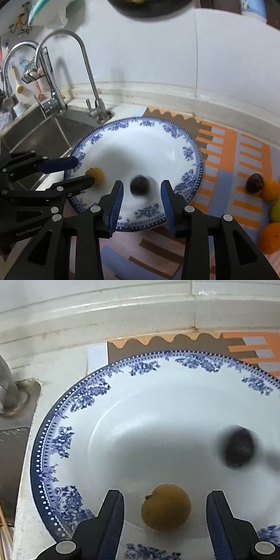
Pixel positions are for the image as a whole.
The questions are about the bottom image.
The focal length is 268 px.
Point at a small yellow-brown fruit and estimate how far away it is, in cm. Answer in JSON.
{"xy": [166, 507], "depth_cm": 13.7}
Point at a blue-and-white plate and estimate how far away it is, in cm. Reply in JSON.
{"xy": [255, 383], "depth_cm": 23.1}
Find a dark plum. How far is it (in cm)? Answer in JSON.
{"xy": [238, 447], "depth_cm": 19.1}
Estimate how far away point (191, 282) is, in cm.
28.9
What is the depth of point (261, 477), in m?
0.172
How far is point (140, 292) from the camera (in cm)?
28.6
